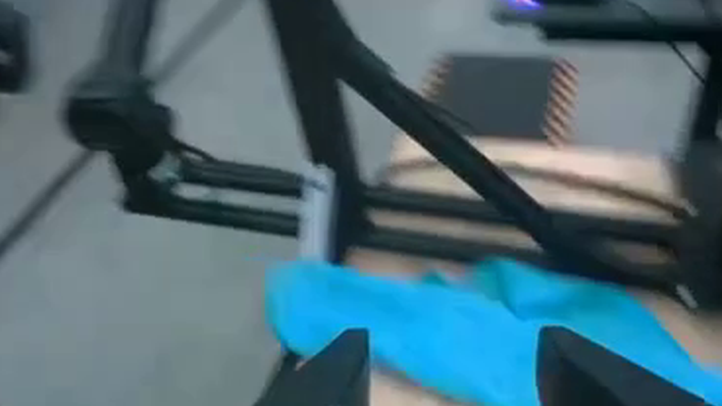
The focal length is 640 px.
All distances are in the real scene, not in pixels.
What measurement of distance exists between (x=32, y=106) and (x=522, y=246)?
8.069 ft

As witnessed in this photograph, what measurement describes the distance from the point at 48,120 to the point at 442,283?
229.9 cm

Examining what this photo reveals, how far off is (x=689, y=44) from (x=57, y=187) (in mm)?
1983

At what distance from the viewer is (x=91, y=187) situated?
6.971ft

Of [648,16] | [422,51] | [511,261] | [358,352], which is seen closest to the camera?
[358,352]

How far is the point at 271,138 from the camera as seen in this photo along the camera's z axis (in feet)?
7.254

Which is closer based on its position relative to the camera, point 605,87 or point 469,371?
point 469,371

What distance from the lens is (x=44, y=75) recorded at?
8.884ft

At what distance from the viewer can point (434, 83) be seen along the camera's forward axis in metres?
2.177

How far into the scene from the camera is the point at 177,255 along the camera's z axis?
183.7 cm

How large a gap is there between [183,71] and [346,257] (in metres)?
2.208

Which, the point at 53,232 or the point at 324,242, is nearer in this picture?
the point at 324,242

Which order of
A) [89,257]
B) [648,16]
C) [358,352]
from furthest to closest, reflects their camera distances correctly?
[89,257], [648,16], [358,352]

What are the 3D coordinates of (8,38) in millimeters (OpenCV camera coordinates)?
(-254, -118, 478)

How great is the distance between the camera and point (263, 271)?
1.744 m

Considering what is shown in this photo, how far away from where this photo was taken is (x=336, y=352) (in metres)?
0.094

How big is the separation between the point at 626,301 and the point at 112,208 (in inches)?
71.19

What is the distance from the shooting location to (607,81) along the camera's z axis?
203.9 cm

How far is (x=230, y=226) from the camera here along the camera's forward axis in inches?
27.24

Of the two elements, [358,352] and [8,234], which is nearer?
[358,352]

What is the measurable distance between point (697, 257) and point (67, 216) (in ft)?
6.343

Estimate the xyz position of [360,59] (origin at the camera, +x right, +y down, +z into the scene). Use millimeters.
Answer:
(0, -108, 494)

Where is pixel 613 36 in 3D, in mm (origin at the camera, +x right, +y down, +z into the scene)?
(311, -204, 779)
